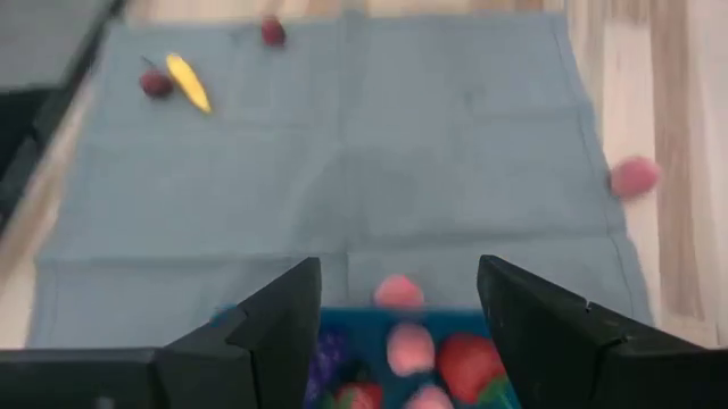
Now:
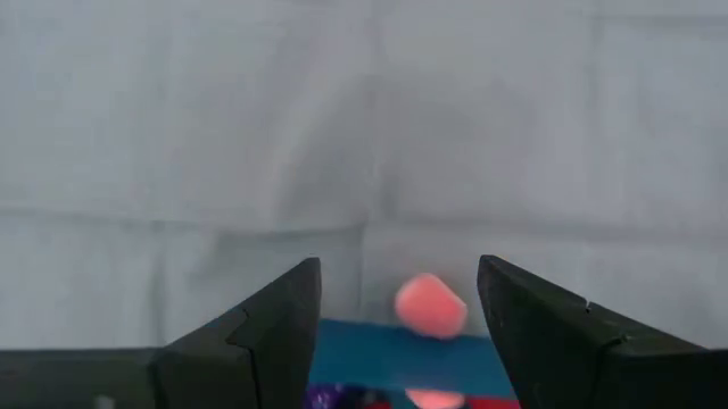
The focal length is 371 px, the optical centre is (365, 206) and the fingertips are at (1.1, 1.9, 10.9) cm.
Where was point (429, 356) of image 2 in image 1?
[401, 331]
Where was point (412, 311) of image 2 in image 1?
[386, 301]
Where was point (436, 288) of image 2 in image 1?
[402, 279]
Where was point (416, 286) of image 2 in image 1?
[388, 284]
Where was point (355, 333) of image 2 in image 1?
[348, 316]
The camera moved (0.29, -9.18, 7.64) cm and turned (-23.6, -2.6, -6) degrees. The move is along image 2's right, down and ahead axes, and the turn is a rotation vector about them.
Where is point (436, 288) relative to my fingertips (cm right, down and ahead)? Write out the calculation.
Same point in image 1: (402, 279)
Lens distortion: small
Corrected for the turn = (402, 279) rotated by (23.6, 2.6, 6) degrees = (420, 129)
Disparity in y = 129 − 288 = -159 px
Pixels from centre = 129 − 206 = -77 px
Depth = (focal length × move down − pixels from centre × move ahead) / disparity = (371 × (-9.18) − (-77) × 7.64) / (-159) = (-3405.78 − (-588.28)) / (-159) = -2817.5 / (-159) = 17.7 cm
Right of the camera = (x − centre x) × depth / focal length = (436 − 365) × 17.7 / 371 = 3.4 cm
Down from the camera = (y − centre y) × depth / focal length = (288 − 206) × 17.7 / 371 = 3.9 cm
Offset = (right, down, depth) − fingertips = (3.4, 3.9, 17.7) − (1.1, 1.9, 10.9) = (2.3, 2.0, 6.8) cm
If I closed now, would that point be between the fingertips? no
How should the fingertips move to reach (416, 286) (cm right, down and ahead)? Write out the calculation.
Same point in image 1: (388, 284)
Lens distortion: small
Corrected for the turn = (388, 284) rotated by (23.6, 2.6, 6) degrees = (405, 132)
Disparity in y = 132 − 286 = -154 px
Pixels from centre = 132 − 206 = -74 px
Depth = (focal length × move down − pixels from centre × move ahead) / disparity = (371 × (-9.18) − (-74) × 7.64) / (-154) = (-3405.78 − (-565.36)) / (-154) = -2840.42 / (-154) = 18.4 cm
Right of the camera = (x − centre x) × depth / focal length = (416 − 365) × 18.4 / 371 = 2.5 cm
Down from the camera = (y − centre y) × depth / focal length = (286 − 206) × 18.4 / 371 = 4.0 cm
Offset = (right, down, depth) − fingertips = (2.5, 4.0, 18.4) − (1.1, 1.9, 10.9) = (1.4, 2.1, 7.5) cm
If I closed now, would that point be between the fingertips? no
